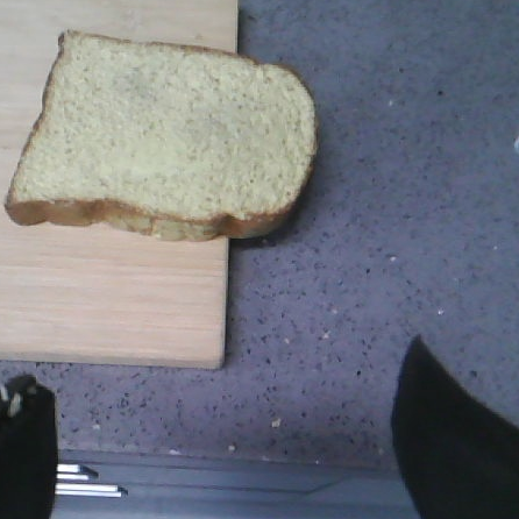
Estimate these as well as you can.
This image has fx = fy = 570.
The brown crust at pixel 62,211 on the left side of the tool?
yep
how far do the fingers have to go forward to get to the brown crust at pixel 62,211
approximately 6.4 inches
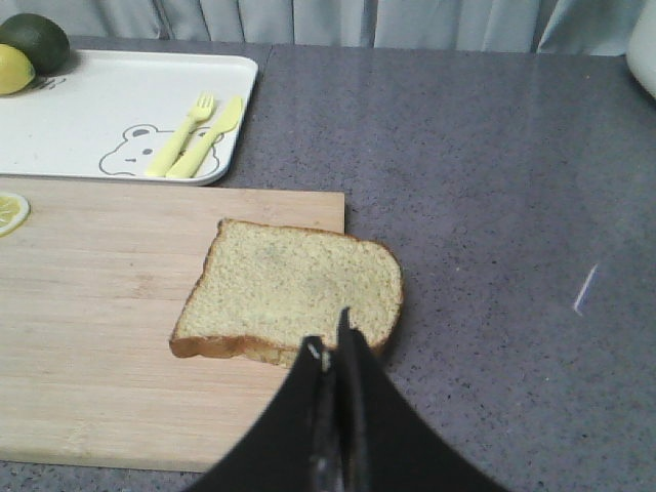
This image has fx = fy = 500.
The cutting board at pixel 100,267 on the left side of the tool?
yep
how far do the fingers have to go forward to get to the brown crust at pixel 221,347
approximately 6.9 inches
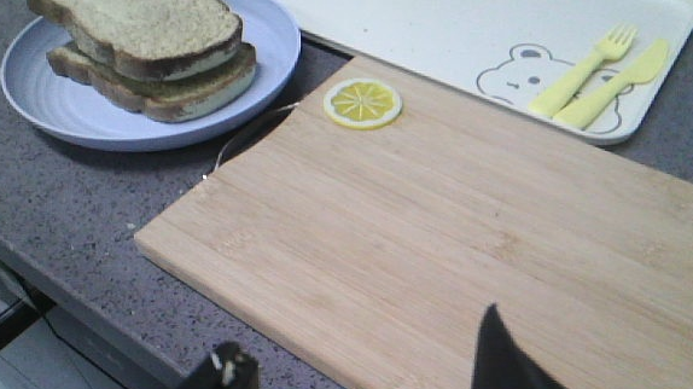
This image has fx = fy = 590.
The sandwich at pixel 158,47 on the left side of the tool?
yep
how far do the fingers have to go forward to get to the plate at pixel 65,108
approximately 14.1 inches
